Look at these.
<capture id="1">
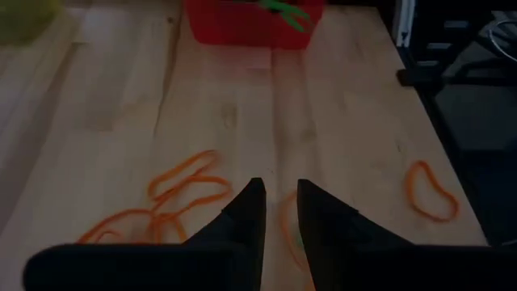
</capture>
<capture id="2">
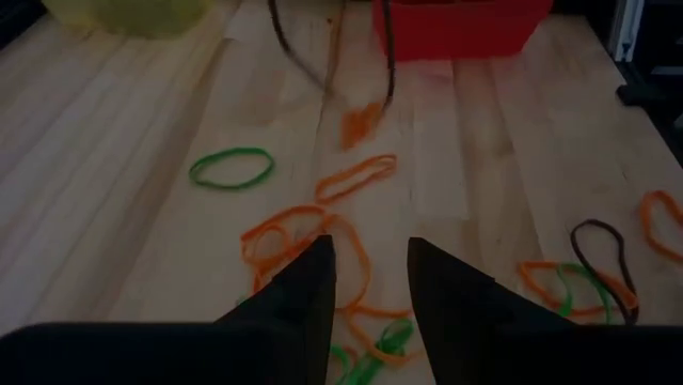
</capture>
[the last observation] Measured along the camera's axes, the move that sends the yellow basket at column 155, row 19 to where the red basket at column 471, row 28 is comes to 36 cm right, 2 cm down and 3 cm back.
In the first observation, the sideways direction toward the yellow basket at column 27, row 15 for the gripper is left.
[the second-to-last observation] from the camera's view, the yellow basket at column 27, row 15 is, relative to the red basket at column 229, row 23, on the left.
